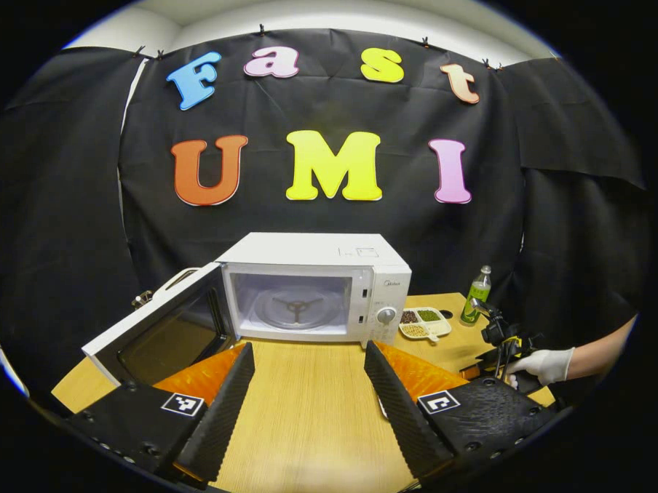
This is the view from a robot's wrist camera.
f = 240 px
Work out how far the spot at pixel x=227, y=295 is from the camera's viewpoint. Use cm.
From where the picture was taken, the spot at pixel x=227, y=295 is about 46.6 centimeters away.
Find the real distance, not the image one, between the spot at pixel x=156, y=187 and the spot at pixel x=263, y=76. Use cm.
Measured point to point, the spot at pixel x=156, y=187 and the spot at pixel x=263, y=76 are 65.0 centimeters apart.
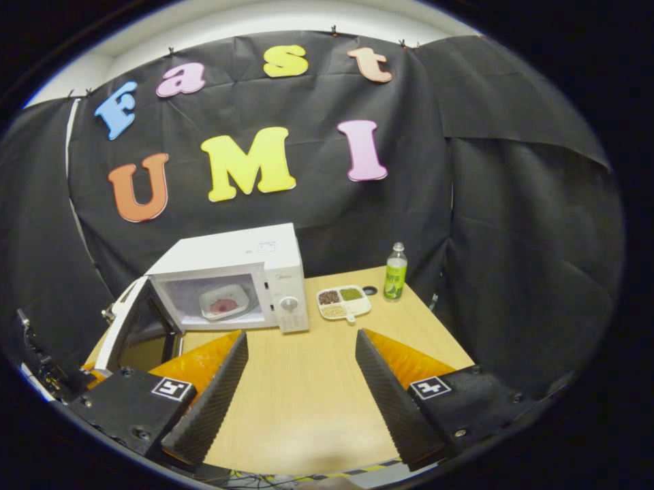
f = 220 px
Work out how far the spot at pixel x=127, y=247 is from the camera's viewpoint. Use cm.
From where the picture was taken, the spot at pixel x=127, y=247 is about 67.1 centimeters away.
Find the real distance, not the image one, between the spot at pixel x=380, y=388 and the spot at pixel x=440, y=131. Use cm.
Measured point to point, the spot at pixel x=380, y=388 and the spot at pixel x=440, y=131 are 118.7 centimeters apart.
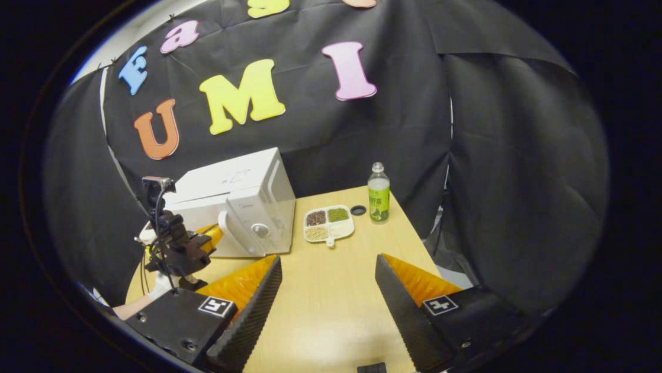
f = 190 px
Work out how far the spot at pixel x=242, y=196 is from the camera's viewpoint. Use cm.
From where the picture was taken, the spot at pixel x=242, y=196 is about 38.5 centimeters away.
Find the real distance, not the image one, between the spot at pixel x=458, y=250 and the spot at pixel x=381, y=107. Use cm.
Measured point to point, the spot at pixel x=458, y=250 and the spot at pixel x=381, y=107 are 111.8 centimeters apart.
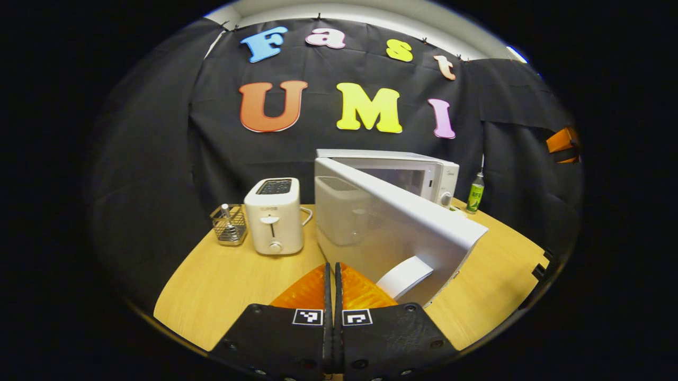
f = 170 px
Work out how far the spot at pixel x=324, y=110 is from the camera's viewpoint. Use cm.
From where the picture was taken, the spot at pixel x=324, y=110 is about 67.6 centimeters away.
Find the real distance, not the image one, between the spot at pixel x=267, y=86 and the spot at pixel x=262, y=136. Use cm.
Measured point to point, the spot at pixel x=267, y=86 and the spot at pixel x=262, y=136 are 27.8 centimeters apart.
